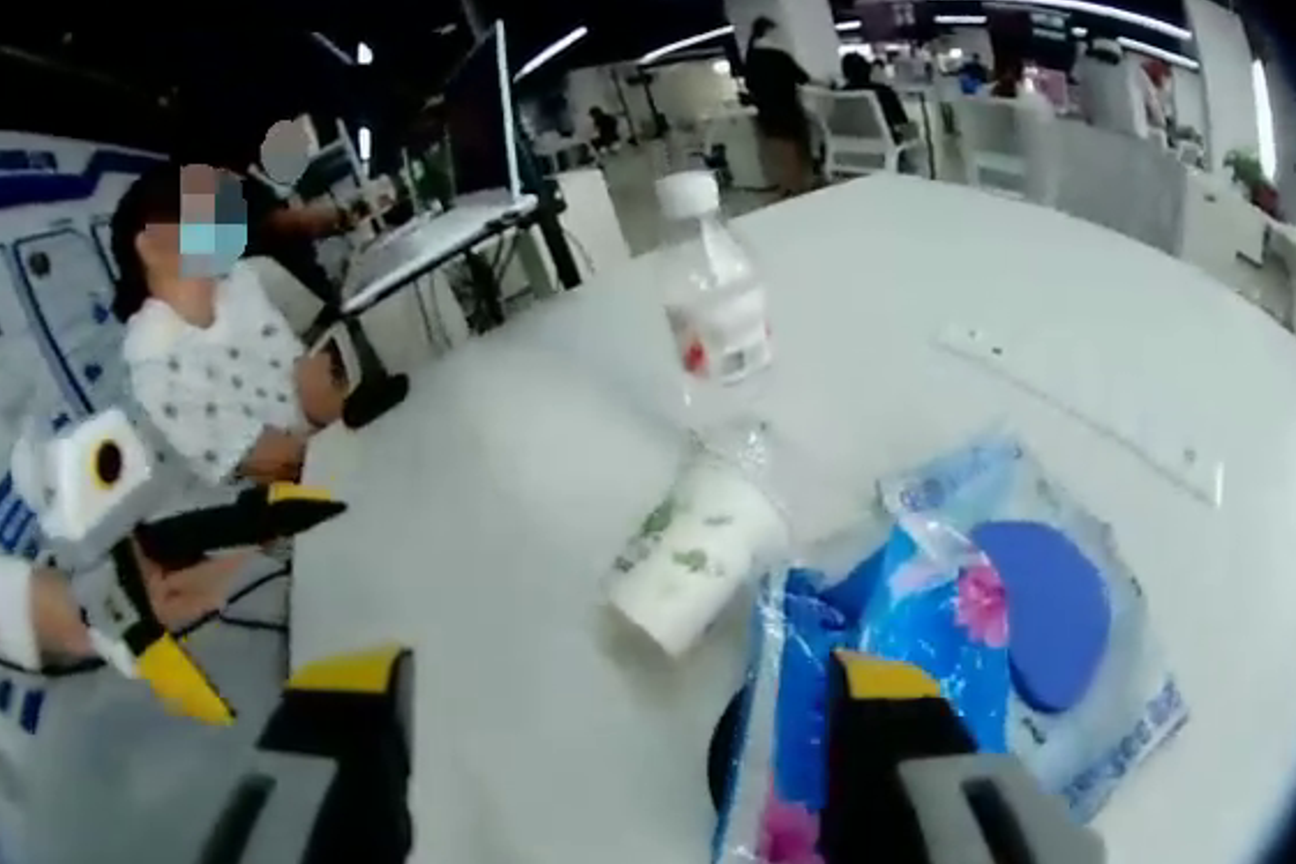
Any idea how wide the cup is (meters)?

That'd be about 0.05m.

Pick the farther one: the white strip @ <546, 56> or the cup.

The white strip is further.

